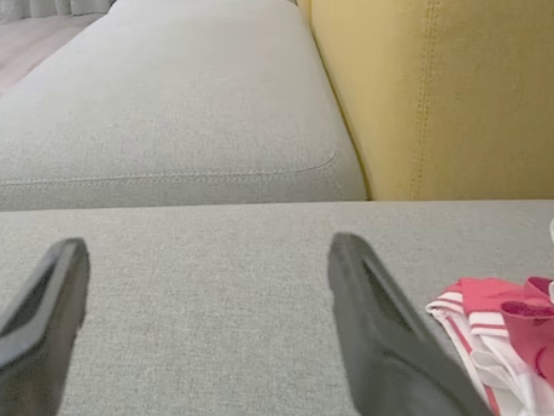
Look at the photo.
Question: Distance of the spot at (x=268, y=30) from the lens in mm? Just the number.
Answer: 1175

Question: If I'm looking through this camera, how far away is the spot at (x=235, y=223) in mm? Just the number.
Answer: 472

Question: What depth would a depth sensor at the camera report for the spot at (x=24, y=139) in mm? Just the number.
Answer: 710

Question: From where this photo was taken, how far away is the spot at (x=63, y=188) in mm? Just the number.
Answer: 655

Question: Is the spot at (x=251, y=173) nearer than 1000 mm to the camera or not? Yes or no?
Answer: yes

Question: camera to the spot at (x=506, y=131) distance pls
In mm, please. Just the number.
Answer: 583

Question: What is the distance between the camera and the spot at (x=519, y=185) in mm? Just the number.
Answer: 609

